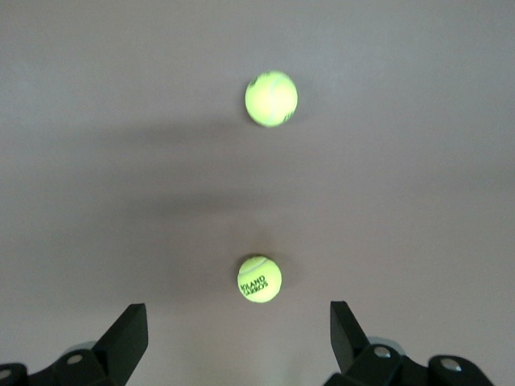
- Before I do anything, I need to know how wide the tennis ball located at (270, 96) is. Give it in centimeters. Just the number.
= 6.6
- I'd like the distance from the camera to the tennis ball located at (270, 96). Give it in centimeters. Just the number.
= 37.6
